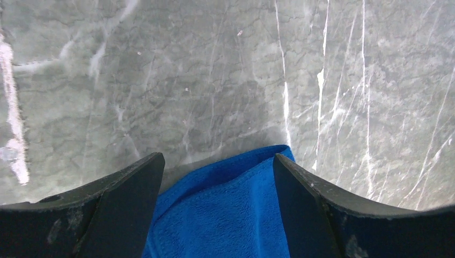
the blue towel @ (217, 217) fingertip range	4.9 cm
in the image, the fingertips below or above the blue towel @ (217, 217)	above
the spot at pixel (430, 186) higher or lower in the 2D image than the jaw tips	lower
